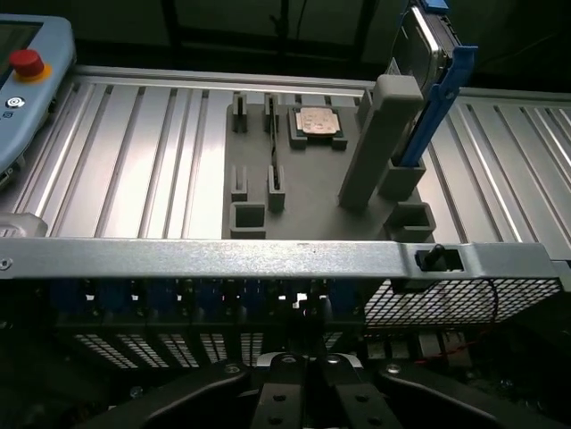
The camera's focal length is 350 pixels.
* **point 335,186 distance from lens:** 0.385 m
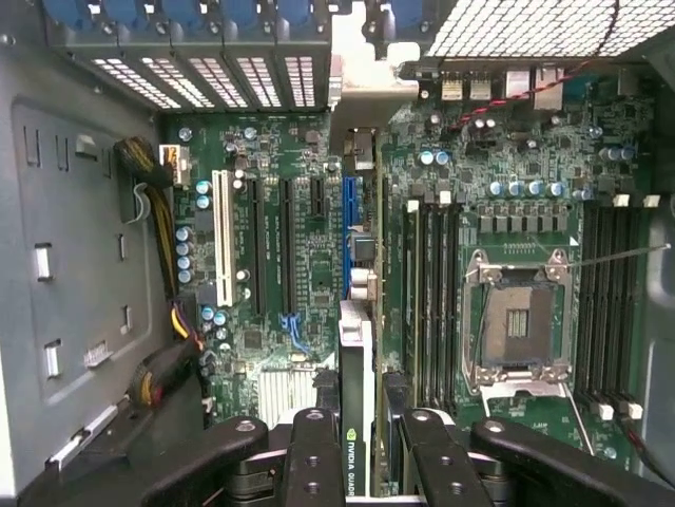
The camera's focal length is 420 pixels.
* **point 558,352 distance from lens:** 0.291 m
